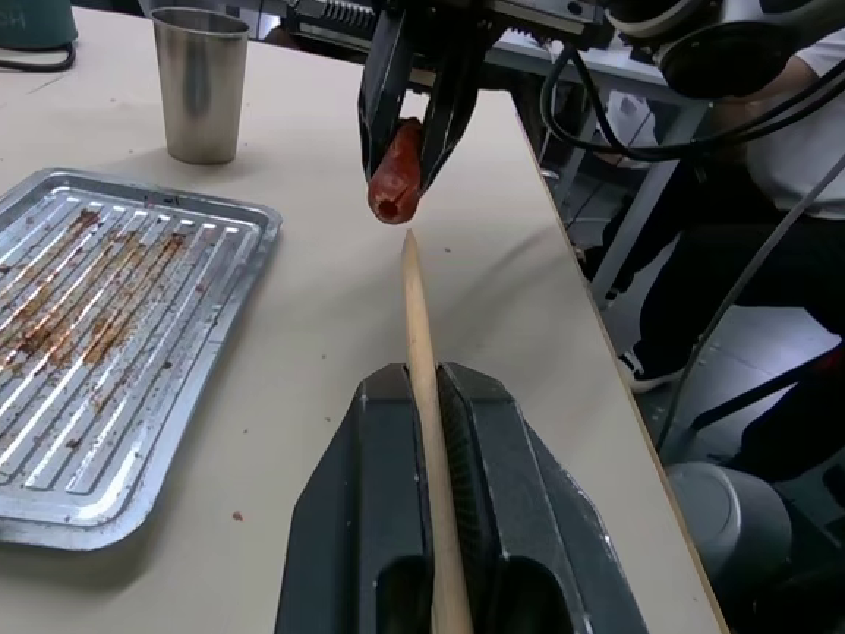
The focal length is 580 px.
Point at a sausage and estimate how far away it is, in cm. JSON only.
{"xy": [393, 195], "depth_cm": 17.3}
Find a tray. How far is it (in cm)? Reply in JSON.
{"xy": [75, 312], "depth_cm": 25.2}
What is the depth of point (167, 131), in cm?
39.9
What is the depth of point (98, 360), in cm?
23.2
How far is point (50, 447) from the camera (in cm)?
19.6
